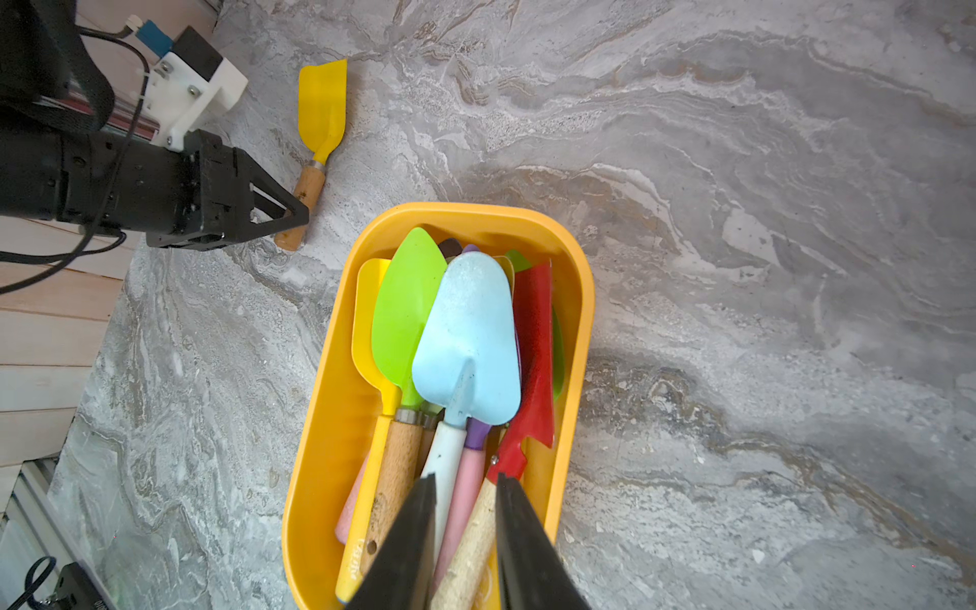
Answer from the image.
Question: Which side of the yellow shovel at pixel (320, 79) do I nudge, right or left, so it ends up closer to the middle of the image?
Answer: left

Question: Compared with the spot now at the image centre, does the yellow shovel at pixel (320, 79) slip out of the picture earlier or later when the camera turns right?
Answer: earlier

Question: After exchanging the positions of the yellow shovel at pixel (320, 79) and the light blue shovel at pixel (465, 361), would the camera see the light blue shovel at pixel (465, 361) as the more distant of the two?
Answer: yes

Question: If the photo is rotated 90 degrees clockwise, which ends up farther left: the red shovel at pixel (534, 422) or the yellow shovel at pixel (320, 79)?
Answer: the red shovel

